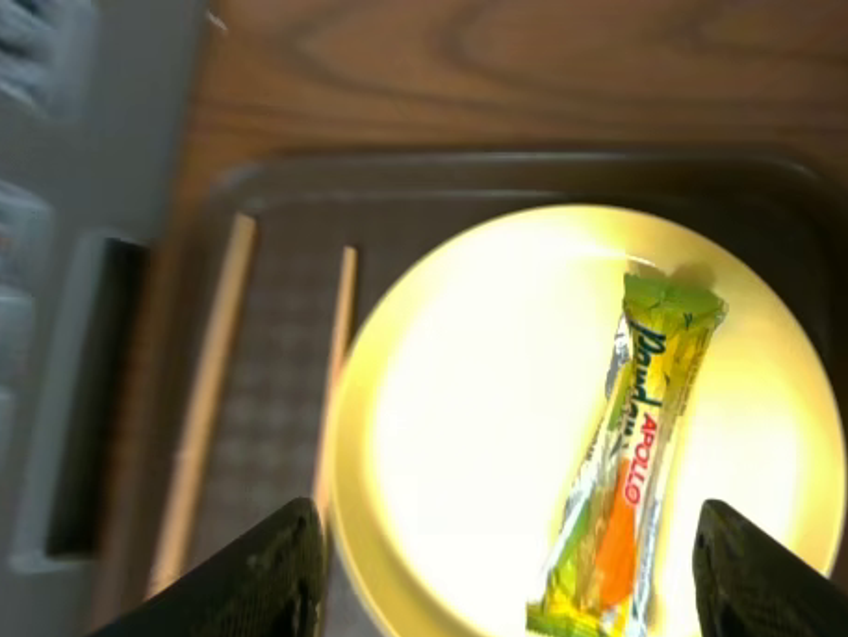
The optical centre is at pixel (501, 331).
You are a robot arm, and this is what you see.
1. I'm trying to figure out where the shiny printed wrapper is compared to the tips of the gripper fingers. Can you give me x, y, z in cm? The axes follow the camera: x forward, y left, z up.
(11.7, -3.2, -5.9)
